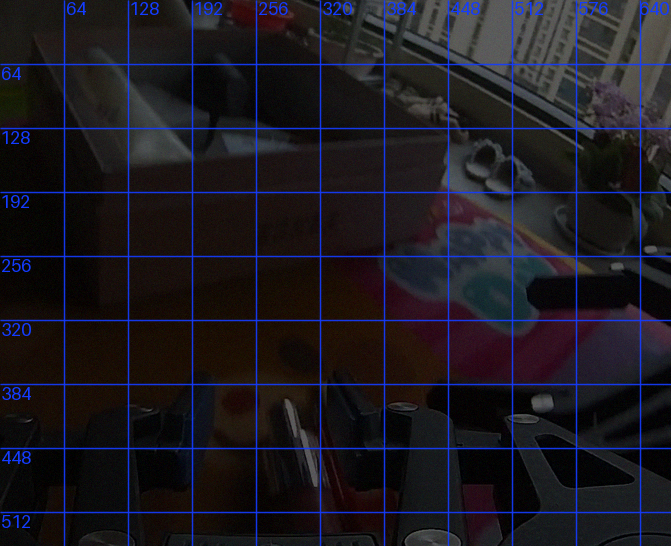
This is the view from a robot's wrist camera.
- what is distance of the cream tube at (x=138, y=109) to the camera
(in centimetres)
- 28.7 cm.
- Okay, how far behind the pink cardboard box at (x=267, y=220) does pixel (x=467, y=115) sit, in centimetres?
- 188.9 cm.
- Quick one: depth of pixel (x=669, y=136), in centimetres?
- 142.5 cm.
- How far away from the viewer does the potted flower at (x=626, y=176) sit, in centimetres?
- 152.0 cm.
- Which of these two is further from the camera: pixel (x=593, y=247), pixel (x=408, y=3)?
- Pixel (x=408, y=3).
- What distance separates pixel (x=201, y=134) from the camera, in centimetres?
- 33.6 cm.
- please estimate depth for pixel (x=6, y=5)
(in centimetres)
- 35.1 cm.
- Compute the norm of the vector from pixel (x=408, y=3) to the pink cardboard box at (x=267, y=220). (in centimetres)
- 221.2 cm.
